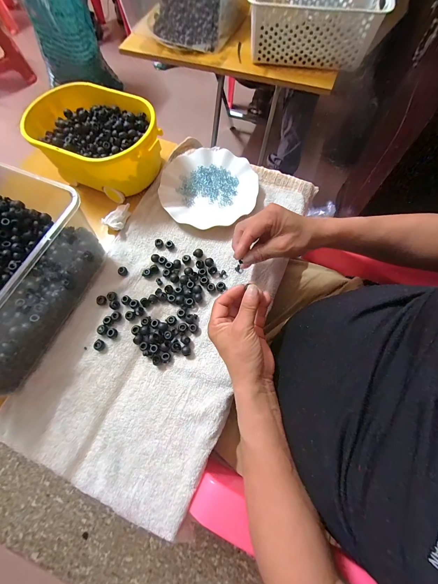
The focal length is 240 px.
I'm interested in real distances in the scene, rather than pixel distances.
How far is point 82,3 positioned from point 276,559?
1.729 m

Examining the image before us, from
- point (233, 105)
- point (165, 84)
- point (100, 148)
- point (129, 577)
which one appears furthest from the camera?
point (165, 84)

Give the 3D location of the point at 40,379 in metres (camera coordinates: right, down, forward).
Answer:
(-0.264, 0.130, 0.356)

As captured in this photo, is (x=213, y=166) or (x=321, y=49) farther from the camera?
(x=321, y=49)

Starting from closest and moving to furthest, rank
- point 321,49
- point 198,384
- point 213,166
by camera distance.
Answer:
point 198,384
point 213,166
point 321,49

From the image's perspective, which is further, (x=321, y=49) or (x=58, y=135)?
(x=321, y=49)

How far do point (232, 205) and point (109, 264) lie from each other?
0.250 m

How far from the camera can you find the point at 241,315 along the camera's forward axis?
307 mm

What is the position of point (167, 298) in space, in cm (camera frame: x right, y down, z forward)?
(-8.5, 1.0, 39.3)

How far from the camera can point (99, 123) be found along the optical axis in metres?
0.451

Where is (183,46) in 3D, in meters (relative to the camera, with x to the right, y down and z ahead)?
(-0.090, -0.631, 0.617)

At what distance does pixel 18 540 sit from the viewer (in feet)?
2.278

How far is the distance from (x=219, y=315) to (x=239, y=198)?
0.244 m

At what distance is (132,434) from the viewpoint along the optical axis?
0.332 metres

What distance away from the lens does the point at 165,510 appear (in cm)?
30.1

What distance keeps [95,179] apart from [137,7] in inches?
46.21

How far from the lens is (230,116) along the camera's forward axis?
1.185m

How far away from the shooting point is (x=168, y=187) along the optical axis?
459mm

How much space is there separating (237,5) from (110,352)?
94.4 cm

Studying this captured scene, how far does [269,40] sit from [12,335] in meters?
0.802

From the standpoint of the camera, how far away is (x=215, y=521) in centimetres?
29.7

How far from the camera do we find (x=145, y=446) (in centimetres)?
32.7

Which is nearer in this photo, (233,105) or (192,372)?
(192,372)
